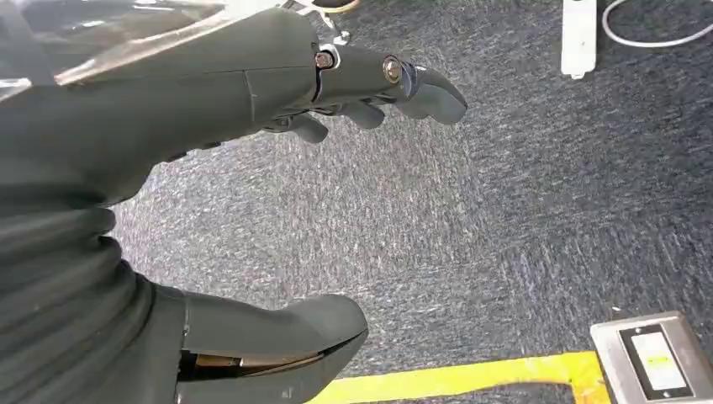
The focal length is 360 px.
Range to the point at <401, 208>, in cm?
73.7
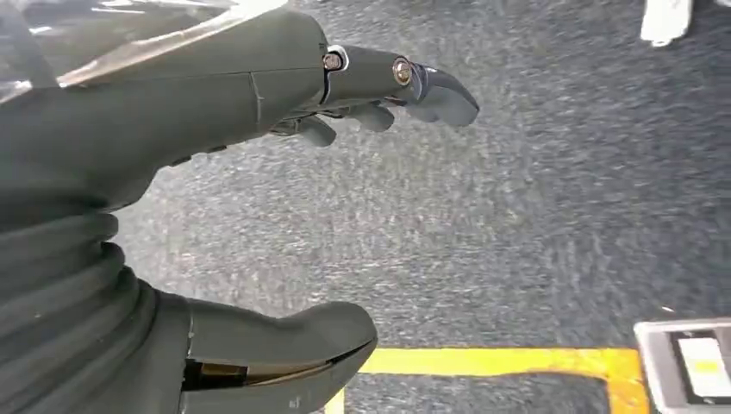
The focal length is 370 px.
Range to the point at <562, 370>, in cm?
55.5
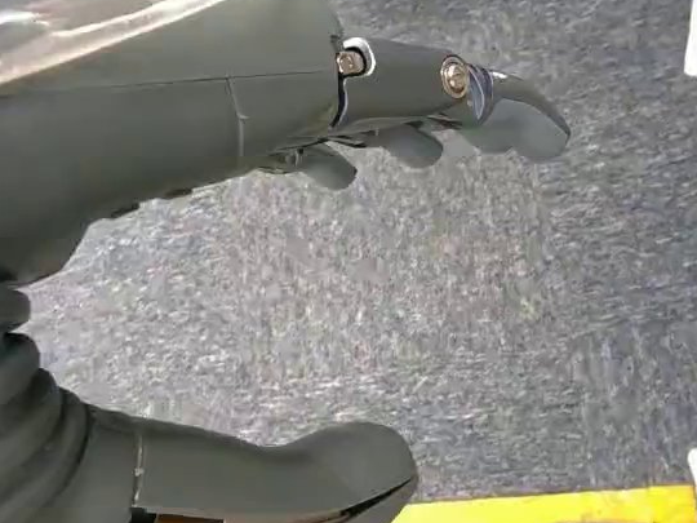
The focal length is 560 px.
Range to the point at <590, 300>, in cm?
62.9
